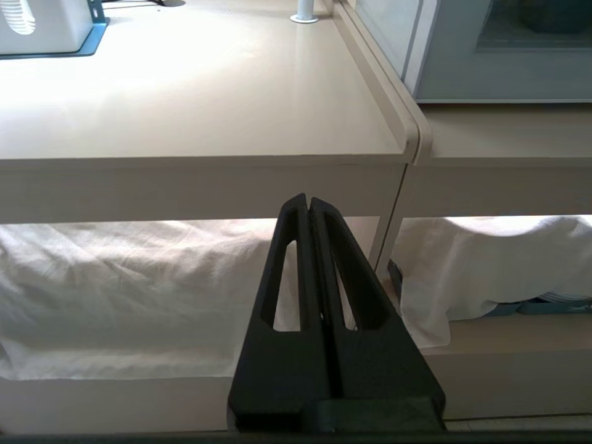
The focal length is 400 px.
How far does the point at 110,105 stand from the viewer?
51.0cm

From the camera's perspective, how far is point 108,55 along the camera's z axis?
632 mm

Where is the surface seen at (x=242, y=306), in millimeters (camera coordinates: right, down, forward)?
(-103, 160, 759)

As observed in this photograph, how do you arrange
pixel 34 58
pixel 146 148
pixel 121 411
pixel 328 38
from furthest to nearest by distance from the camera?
pixel 121 411 > pixel 328 38 > pixel 34 58 > pixel 146 148

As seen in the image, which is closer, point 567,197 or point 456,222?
point 567,197

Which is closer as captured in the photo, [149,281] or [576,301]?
[149,281]

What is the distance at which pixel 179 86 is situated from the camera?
1.835ft

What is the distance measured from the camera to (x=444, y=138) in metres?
0.50

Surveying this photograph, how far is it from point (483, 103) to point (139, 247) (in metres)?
0.61

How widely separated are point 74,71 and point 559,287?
979mm

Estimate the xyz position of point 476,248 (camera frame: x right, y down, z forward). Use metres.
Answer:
(0.335, 0.050, 0.767)

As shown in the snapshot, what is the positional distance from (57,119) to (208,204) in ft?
0.70

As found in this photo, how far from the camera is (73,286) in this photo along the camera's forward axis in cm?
73.1

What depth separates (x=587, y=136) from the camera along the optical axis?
520mm

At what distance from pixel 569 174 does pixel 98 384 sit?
0.87 metres

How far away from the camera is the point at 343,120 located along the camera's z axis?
1.673 ft

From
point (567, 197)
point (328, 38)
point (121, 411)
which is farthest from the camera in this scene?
point (121, 411)

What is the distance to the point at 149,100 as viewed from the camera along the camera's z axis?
0.52 meters

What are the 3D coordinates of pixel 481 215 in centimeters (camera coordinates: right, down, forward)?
(24.4, -0.8, 54.5)

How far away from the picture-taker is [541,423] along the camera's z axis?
112.3cm

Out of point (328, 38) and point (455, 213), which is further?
point (328, 38)

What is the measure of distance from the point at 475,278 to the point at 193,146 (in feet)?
2.02

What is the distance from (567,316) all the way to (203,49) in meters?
0.94
